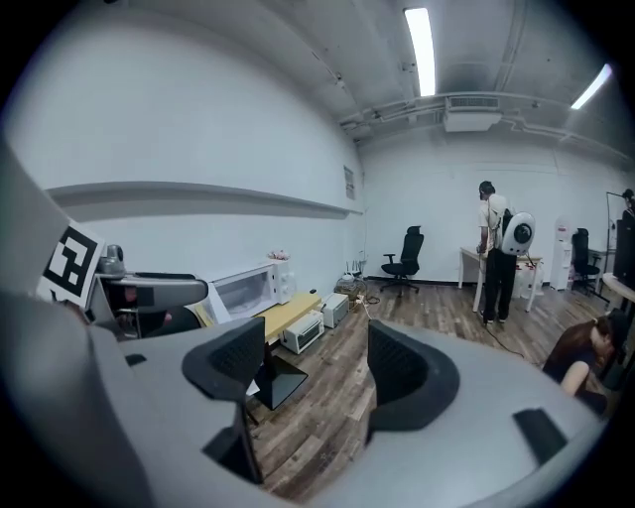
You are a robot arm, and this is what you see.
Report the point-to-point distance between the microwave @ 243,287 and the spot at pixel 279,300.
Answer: 0.9 ft
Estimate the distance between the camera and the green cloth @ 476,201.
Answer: There isn't a green cloth in this view.
